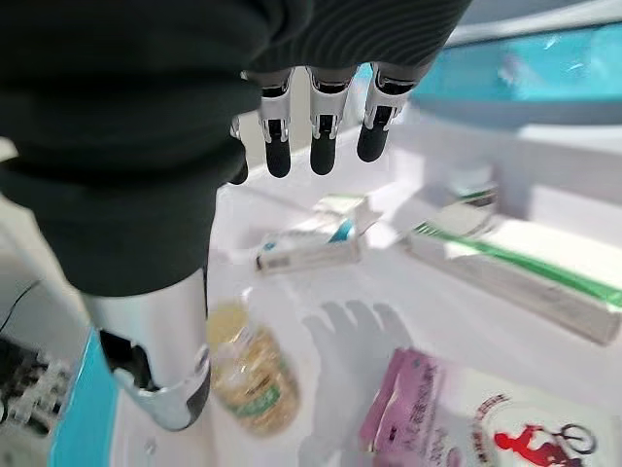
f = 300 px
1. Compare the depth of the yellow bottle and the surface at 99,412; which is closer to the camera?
the surface at 99,412
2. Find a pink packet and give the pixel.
407,398
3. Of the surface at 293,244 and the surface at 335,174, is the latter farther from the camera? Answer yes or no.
yes
